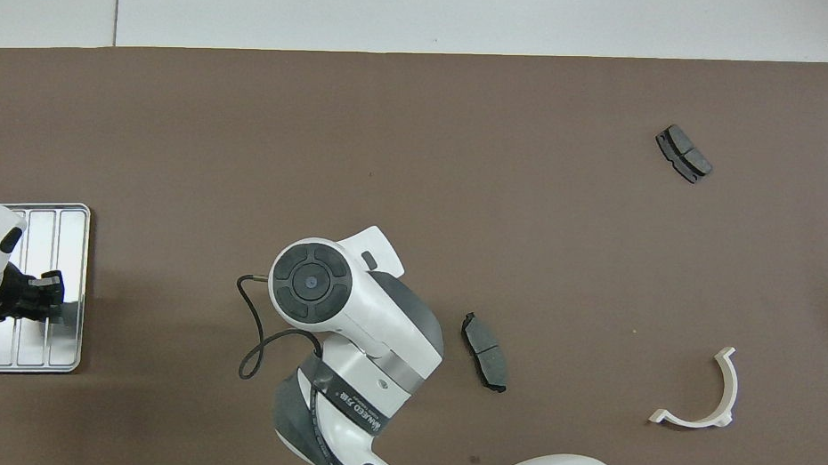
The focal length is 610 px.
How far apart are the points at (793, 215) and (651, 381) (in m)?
0.330
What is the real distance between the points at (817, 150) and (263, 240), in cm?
84.1
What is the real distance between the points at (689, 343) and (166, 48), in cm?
88.9
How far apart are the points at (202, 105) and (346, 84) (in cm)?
22.0
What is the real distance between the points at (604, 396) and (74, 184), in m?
0.824
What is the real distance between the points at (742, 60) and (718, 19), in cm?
7.5
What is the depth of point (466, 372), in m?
0.865
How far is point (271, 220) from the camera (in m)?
0.891
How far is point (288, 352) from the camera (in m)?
0.863
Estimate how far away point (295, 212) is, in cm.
89.5
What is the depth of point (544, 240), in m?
0.894
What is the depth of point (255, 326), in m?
0.845
